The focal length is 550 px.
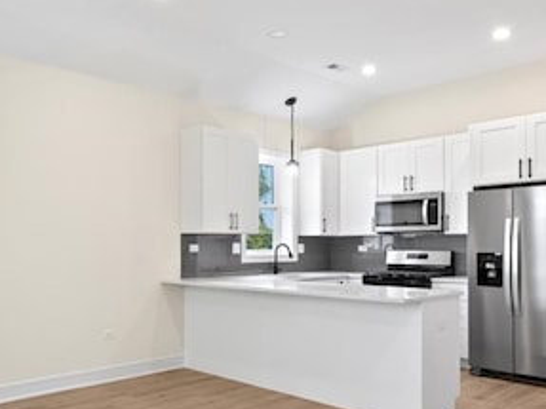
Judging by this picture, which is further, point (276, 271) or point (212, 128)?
point (276, 271)

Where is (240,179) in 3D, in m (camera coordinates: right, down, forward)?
(-0.39, -0.26, 6.07)

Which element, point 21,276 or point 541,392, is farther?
point 541,392

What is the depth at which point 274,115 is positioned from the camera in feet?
22.7

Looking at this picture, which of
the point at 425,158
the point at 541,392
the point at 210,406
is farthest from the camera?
the point at 425,158

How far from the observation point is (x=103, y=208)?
4.98 meters

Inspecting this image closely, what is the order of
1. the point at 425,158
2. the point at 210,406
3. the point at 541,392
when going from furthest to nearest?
the point at 425,158 > the point at 541,392 > the point at 210,406

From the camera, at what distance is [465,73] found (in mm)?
6521

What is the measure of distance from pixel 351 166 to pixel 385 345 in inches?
136

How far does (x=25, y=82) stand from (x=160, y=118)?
1499 mm

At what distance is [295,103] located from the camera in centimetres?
675

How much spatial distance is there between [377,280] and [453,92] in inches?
90.7

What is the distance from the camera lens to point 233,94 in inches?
242

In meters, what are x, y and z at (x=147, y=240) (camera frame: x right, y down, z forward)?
(-1.27, 0.37, 5.37)

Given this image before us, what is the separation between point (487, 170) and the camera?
5881 millimetres

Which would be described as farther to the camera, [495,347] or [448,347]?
[495,347]

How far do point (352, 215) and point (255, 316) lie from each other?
261 cm

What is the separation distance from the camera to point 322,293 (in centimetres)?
427

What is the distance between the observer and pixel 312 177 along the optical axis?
7.14 meters

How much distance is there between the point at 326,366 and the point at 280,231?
9.49 feet

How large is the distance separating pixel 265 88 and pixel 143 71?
152 cm

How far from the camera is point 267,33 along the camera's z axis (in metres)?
5.04

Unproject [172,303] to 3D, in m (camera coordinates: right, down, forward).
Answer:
(-1.06, 1.03, 5.54)
